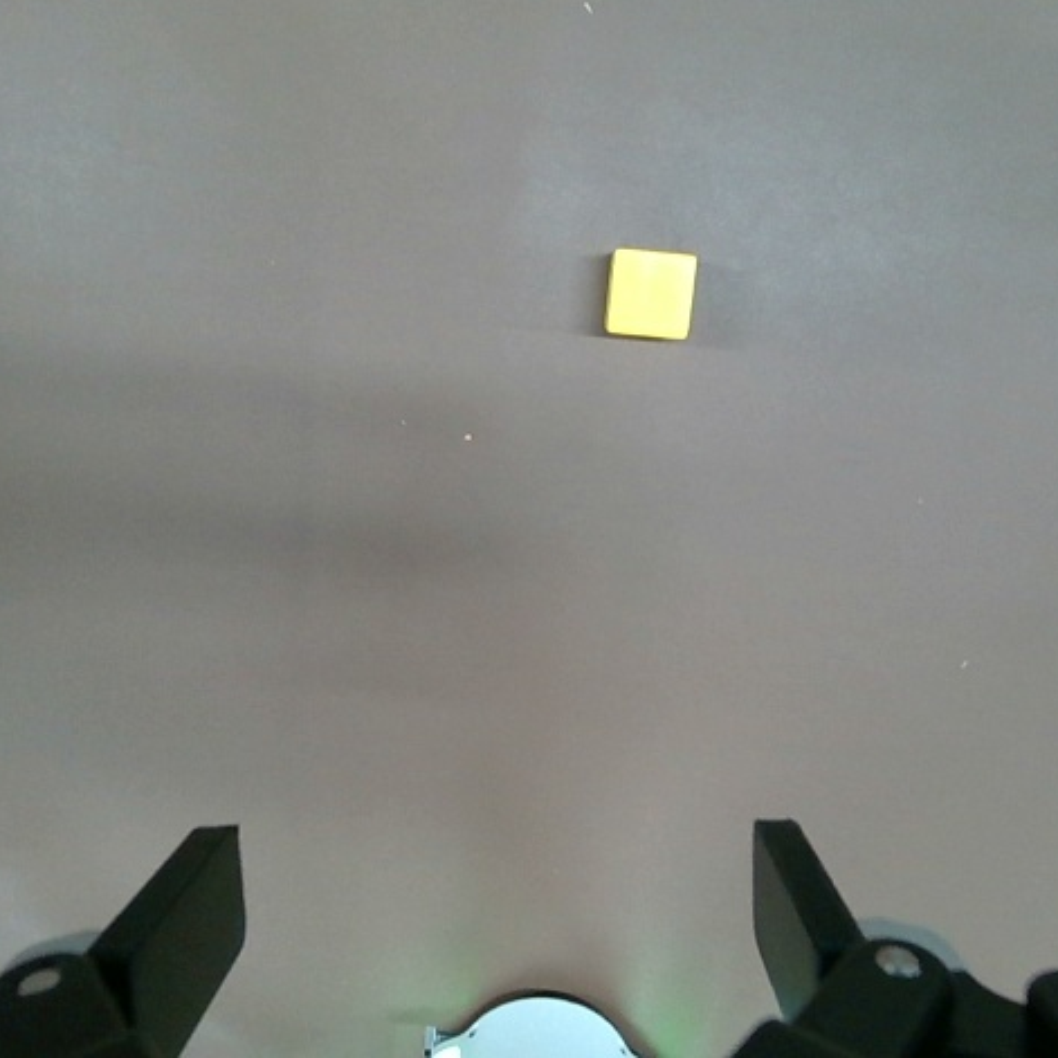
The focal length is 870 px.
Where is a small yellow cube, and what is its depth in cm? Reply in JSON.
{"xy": [652, 284], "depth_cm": 51.9}
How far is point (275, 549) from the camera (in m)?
0.616
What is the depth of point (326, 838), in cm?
67.7
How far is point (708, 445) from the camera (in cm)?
58.7
